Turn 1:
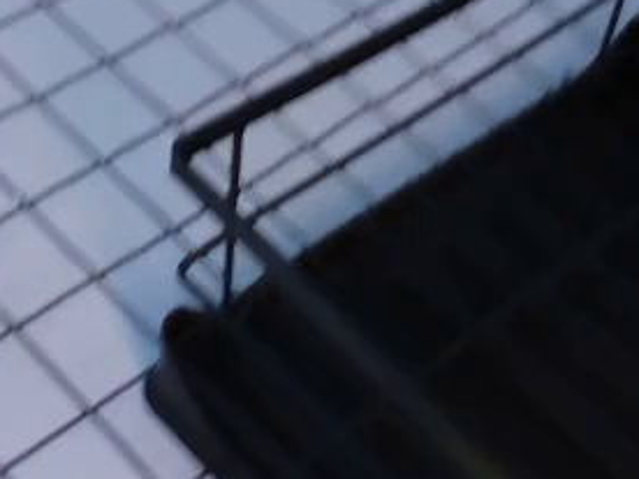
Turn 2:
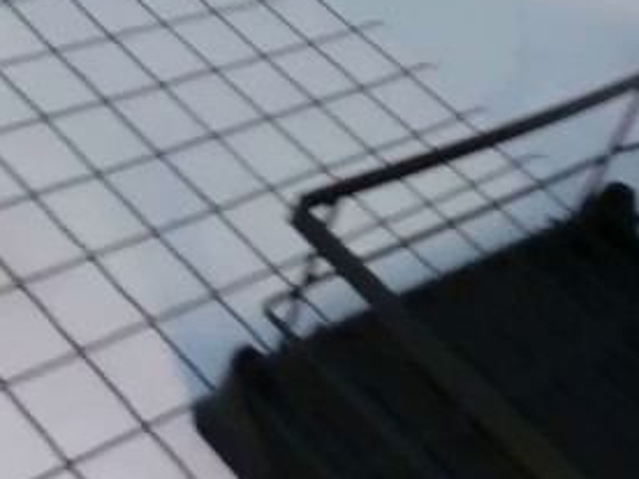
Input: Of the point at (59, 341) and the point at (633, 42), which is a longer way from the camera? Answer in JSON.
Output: {"result": "point at (633, 42)"}
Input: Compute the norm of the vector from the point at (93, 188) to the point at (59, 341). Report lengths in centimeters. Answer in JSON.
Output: {"result_cm": 10.3}
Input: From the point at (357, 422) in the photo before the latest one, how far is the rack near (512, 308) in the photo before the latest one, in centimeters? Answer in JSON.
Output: {"result_cm": 9.3}
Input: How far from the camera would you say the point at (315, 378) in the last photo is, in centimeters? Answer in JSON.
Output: {"result_cm": 61.1}
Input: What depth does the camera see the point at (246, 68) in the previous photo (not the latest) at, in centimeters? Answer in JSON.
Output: {"result_cm": 63.8}
